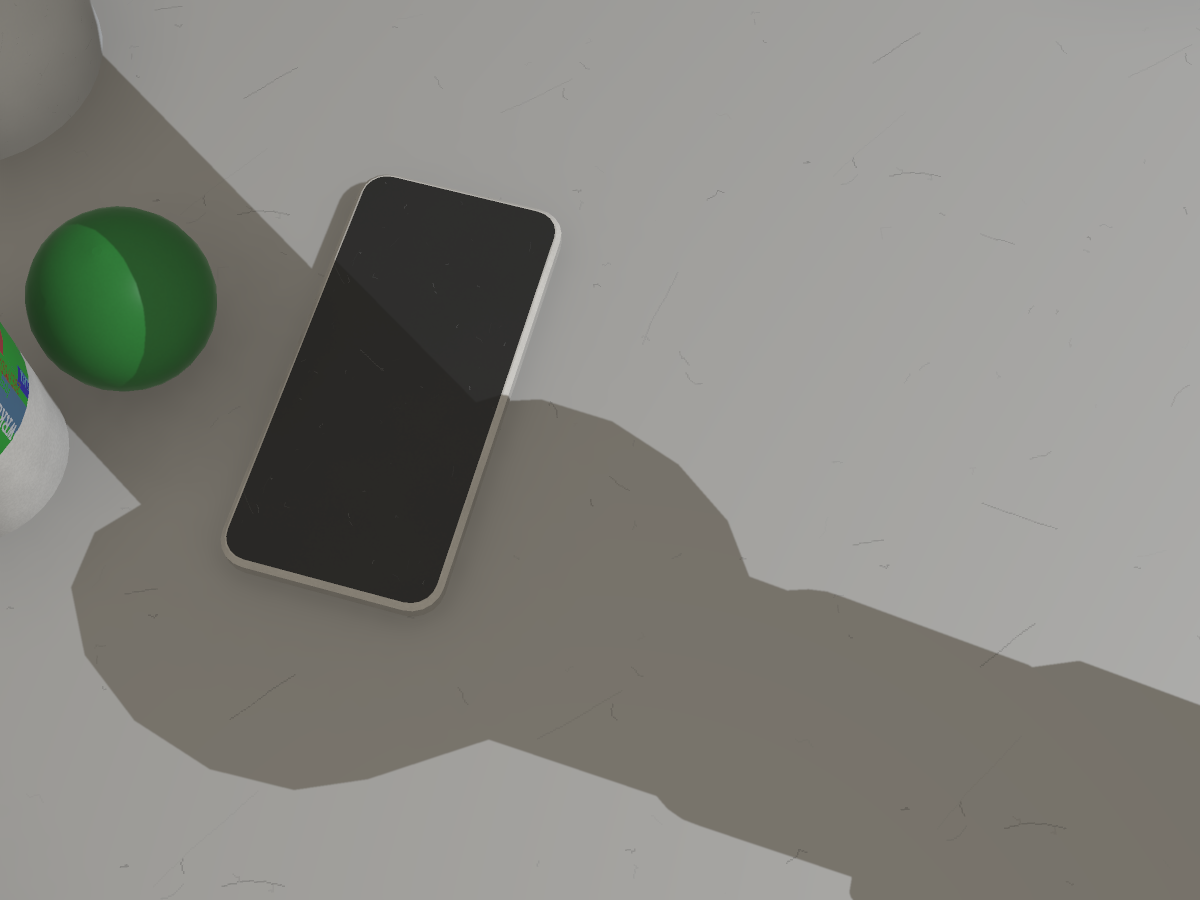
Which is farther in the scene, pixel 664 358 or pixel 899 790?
pixel 664 358

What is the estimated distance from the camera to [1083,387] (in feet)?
1.689

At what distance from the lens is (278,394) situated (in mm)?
504

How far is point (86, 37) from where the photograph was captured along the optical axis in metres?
0.549

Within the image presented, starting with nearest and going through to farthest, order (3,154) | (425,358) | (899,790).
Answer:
(899,790), (425,358), (3,154)

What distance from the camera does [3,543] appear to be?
49.0 cm

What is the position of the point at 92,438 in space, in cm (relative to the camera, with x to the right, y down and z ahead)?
(-16.0, -0.4, 50.5)

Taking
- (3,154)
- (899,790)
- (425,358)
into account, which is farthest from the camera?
(3,154)

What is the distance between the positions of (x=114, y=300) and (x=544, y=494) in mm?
140

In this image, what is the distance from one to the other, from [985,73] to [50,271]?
323 mm

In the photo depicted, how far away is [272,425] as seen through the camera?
0.498 metres

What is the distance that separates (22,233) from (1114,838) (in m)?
0.394

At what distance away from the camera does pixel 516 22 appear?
574 mm

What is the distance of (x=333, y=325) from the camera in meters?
0.513

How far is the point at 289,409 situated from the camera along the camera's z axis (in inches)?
19.70

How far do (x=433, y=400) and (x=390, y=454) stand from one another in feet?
0.074

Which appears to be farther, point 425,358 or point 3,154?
point 3,154

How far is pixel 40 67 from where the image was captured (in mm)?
528

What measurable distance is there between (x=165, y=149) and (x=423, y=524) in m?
0.171

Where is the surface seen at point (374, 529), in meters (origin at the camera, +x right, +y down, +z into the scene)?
(-0.068, 0.024, 0.484)

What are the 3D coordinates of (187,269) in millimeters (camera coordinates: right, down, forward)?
(-124, -54, 479)

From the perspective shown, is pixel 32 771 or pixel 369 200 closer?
pixel 32 771

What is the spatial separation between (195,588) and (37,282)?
4.01 inches
